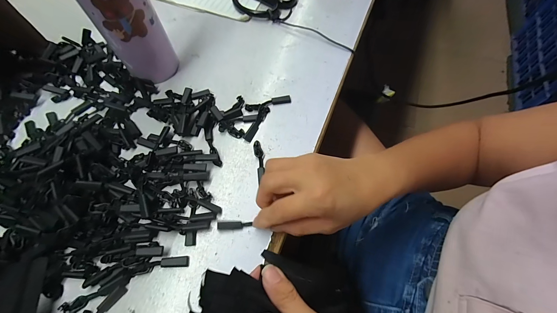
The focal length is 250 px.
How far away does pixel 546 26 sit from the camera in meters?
1.214

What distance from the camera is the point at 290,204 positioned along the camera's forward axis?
0.205 metres

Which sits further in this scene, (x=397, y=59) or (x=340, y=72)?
(x=397, y=59)

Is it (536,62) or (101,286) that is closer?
(101,286)

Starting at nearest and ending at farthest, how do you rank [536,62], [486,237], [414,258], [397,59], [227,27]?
[486,237], [414,258], [227,27], [536,62], [397,59]

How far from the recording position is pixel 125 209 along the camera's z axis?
0.244 meters

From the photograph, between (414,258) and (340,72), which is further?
(340,72)

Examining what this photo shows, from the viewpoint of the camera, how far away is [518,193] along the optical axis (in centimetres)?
18.8

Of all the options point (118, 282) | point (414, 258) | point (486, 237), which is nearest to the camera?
point (486, 237)

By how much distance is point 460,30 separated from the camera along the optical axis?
1587 millimetres

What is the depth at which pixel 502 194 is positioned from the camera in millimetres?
196

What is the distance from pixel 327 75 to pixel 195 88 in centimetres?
17.5

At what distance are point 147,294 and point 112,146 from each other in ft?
0.540

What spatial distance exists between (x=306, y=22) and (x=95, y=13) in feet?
0.869

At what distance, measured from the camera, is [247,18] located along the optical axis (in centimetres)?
37.5

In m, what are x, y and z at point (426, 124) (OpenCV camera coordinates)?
(0.732, -0.159, 1.233)

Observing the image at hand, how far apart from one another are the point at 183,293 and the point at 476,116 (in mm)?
1600

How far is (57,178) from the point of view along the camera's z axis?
0.244 meters

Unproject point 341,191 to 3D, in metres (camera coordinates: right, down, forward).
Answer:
(0.052, 0.029, 0.203)

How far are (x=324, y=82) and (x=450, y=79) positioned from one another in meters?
1.667

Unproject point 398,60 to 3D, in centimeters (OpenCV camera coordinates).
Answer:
(89.7, -72.0, 185.2)

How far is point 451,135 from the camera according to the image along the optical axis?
292 millimetres

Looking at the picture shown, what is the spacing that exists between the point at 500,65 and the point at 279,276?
6.217 feet
